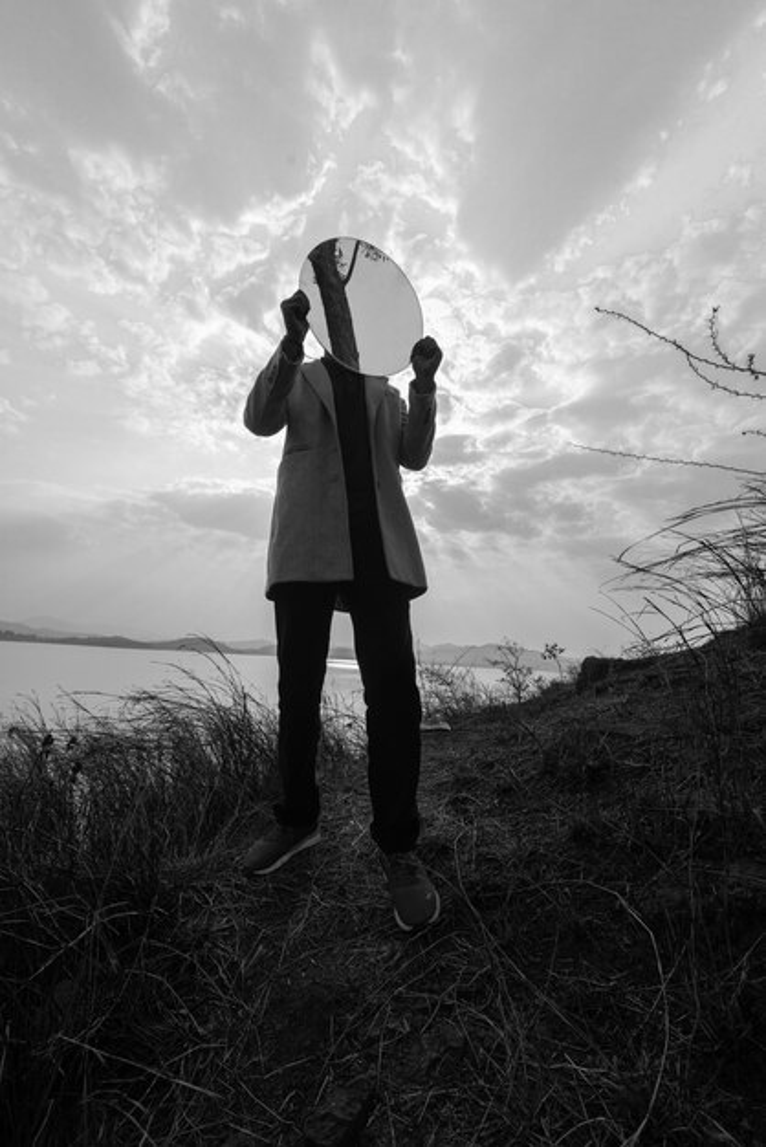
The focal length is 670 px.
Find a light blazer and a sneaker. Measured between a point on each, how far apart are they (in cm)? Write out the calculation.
Light blazer: at (325, 479), depth ≈ 170.0 cm
Sneaker: at (411, 891), depth ≈ 139.4 cm
Gap across the image ≈ 92.1 cm
Depth gap = 170.0 - 139.4 = 30.6 cm
Straight-line distance = √(gap across the image² + depth gap²) = √(92.1² + 30.6²) = 97.1 cm
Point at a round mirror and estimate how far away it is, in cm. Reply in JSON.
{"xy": [361, 306], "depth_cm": 207.6}
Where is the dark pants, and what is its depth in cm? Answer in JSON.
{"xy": [378, 700], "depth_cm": 160.2}
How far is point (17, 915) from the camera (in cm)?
123.5
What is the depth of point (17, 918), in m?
1.228
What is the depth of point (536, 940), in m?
1.217
